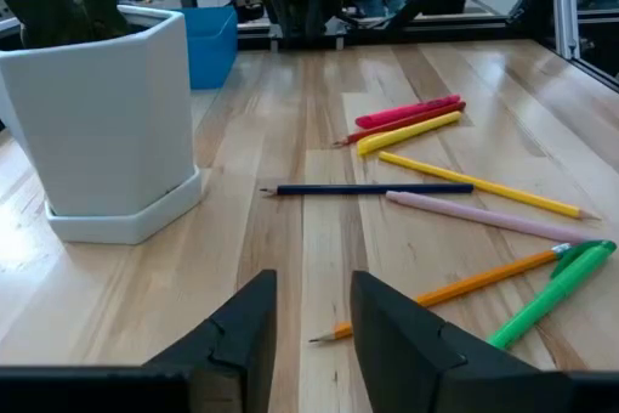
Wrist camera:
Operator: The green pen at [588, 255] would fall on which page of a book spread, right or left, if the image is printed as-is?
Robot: right
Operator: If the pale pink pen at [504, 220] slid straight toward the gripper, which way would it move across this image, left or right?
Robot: left
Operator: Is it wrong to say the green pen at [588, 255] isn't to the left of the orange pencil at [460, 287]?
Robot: no
